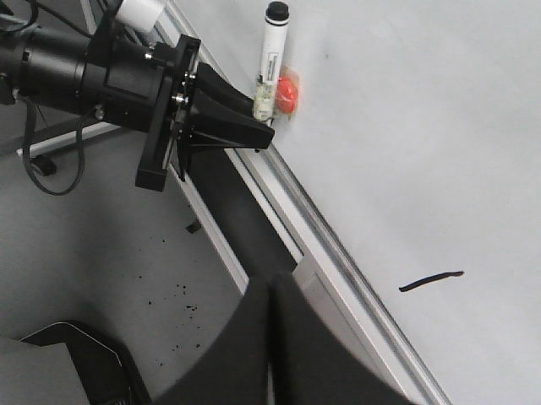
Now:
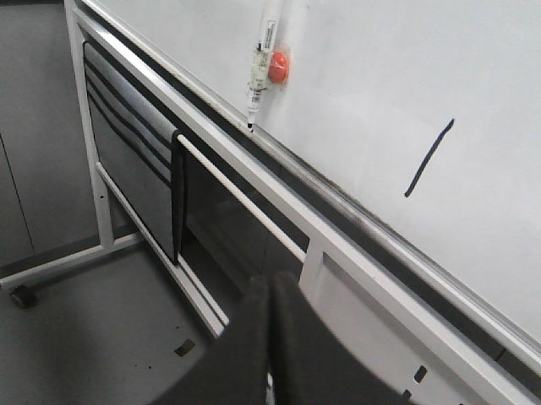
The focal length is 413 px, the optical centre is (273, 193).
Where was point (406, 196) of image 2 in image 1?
[400, 290]
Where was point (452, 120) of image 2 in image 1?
[461, 271]
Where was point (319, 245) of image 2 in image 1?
[312, 266]
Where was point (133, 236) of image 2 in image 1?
hidden
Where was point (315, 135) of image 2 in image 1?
[319, 181]
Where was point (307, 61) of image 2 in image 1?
[318, 109]
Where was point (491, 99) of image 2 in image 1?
[506, 285]
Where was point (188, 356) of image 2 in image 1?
[198, 234]
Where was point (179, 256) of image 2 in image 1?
[186, 174]
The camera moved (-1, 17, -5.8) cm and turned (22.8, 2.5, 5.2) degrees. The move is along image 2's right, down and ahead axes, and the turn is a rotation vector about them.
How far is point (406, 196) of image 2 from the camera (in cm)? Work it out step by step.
Same point in image 1: (400, 290)
Lens distortion: small
Corrected for the turn = (400, 290) rotated by (-22.8, -2.5, -5.2) degrees = (421, 475)
Parallax in y = 475 - 196 = 279 px
Pixels from centre = 475 - 193 = 282 px
Depth = (focal length × move down - pixels from centre × move ahead) / parallax = (413 × 17 - 282 × (-5.8)) / 279 = (7021 - (-1635.6)) / 279 = 8656.6 / 279 = 31.0 cm
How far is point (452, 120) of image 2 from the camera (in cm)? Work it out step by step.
Same point in image 1: (461, 271)
Lens distortion: small
Corrected for the turn = (461, 271) rotated by (-22.8, -2.5, -5.2) degrees = (484, 441)
Parallax in y = 441 - 120 = 321 px
Pixels from centre = 441 - 193 = 248 px
Depth = (focal length × move down - pixels from centre × move ahead) / parallax = (413 × 17 - 248 × (-5.8)) / 321 = (7021 - (-1438.4)) / 321 = 8459.4 / 321 = 26.4 cm
